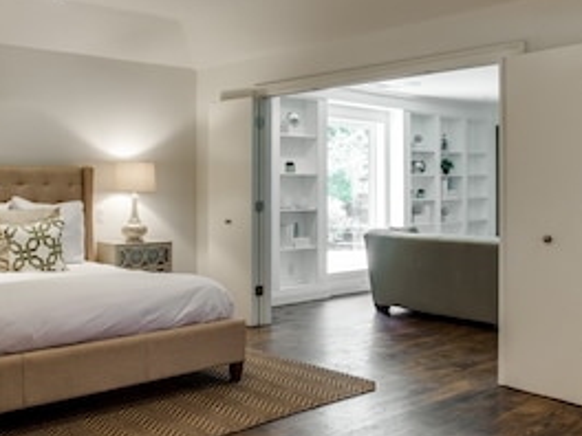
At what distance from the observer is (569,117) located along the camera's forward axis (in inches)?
150

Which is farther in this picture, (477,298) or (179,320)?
(477,298)

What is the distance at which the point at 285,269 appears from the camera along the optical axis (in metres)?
7.34

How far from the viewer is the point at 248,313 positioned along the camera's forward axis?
6001 mm

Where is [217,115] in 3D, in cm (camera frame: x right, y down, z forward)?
(-65, -91, 617)

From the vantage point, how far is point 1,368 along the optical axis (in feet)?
10.9

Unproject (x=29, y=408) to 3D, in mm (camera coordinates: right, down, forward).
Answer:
(-1336, 967, 3647)

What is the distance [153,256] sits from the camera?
5.82 meters

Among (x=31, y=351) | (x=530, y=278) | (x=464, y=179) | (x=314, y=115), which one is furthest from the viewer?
(x=464, y=179)

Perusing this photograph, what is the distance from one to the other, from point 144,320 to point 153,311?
0.07m

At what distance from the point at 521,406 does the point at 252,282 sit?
2.65m

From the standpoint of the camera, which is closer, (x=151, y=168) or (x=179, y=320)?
(x=179, y=320)

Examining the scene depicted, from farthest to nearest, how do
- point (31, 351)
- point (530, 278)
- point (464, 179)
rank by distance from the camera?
1. point (464, 179)
2. point (530, 278)
3. point (31, 351)

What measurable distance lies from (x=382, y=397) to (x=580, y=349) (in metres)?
1.10

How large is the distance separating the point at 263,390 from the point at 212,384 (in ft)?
1.10

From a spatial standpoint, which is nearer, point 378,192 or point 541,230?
point 541,230

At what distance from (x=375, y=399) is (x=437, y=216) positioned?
544 cm

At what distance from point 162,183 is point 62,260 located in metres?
1.74

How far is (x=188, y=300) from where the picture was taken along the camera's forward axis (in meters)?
4.05

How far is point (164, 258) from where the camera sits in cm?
588

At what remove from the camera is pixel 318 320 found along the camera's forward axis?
6.28 meters

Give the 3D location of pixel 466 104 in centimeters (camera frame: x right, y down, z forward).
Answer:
(233, -153, 940)

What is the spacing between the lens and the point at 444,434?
3.44 m
